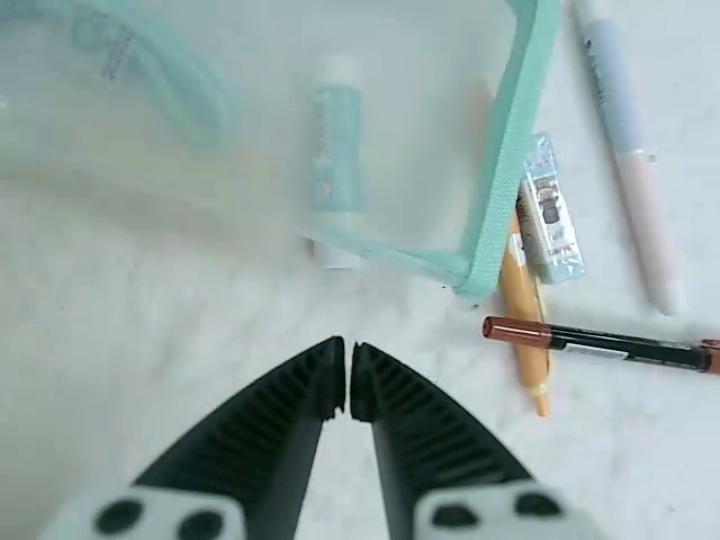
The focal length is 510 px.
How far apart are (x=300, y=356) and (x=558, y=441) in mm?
144

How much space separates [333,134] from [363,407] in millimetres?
118

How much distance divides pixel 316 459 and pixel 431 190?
118 millimetres

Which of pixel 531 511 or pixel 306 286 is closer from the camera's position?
pixel 531 511

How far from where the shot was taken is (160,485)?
0.268 ft

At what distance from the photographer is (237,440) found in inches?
3.75

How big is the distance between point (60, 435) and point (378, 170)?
0.158 metres

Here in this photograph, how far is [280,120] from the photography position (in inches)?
7.73

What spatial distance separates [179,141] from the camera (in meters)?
0.192

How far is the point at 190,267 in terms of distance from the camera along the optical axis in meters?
0.195

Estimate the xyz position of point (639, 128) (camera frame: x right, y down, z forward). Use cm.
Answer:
(11.3, -5.9, 21.3)

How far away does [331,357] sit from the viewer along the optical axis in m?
0.126

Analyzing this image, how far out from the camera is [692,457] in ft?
0.741

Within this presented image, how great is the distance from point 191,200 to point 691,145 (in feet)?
0.681

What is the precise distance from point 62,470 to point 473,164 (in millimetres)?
198

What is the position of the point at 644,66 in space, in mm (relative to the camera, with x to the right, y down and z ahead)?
(114, -85, 212)

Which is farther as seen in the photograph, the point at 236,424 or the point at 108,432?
the point at 108,432

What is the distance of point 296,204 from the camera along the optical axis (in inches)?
7.83

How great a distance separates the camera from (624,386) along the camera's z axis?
220 millimetres

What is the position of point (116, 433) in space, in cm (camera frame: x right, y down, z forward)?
(-9.6, 6.2, 19.4)

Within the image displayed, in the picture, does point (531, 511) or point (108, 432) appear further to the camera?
point (108, 432)
